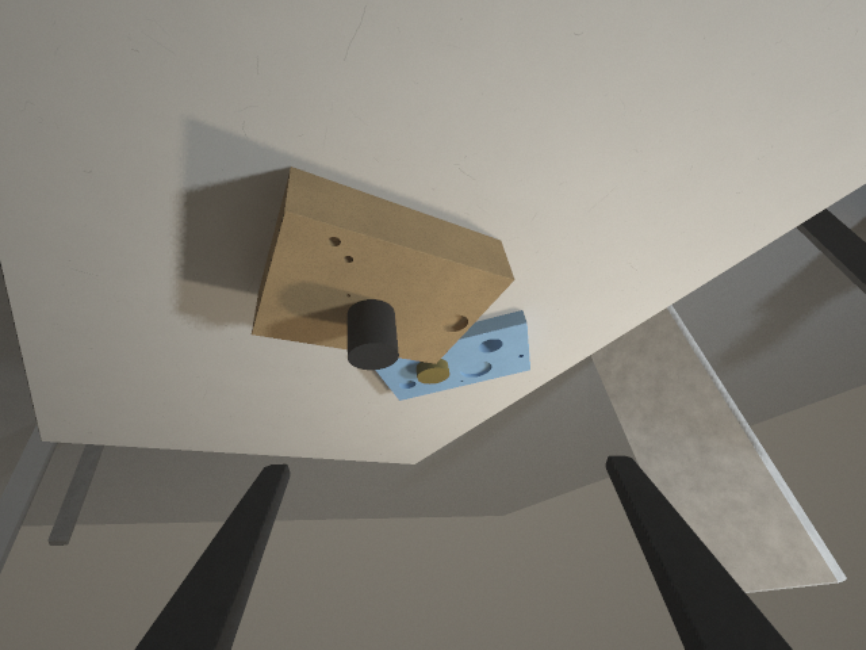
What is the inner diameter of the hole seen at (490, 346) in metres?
0.03 meters.
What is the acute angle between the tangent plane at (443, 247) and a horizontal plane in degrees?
90 degrees.
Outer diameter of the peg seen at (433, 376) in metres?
0.05 meters.
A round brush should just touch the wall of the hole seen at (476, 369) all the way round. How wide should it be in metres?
0.05 meters.
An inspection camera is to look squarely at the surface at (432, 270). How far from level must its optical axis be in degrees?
90 degrees.
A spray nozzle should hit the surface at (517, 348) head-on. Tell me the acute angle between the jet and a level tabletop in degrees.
89 degrees.
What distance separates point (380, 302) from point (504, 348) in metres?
0.24 meters.
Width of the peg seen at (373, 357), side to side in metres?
0.05 meters.
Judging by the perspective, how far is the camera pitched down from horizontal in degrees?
36 degrees.
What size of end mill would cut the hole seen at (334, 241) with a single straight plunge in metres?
0.01 meters.
